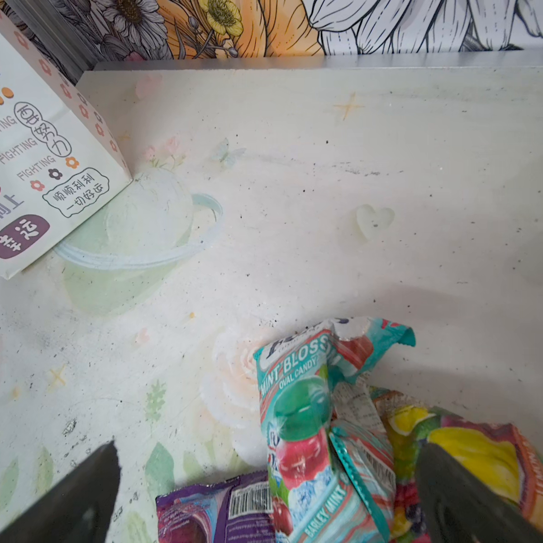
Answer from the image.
- Should a gripper that must stay clear of the fruit-coloured packet at (x=328, y=455) avoid moving right from the purple packet at (x=223, y=512), as seen by the camera?
- yes
- Wedging a spacer between the fruit-coloured packet at (x=328, y=455) and the purple packet at (x=223, y=512), should it be placed just right or left of the purple packet at (x=223, y=512) in the image?
- right
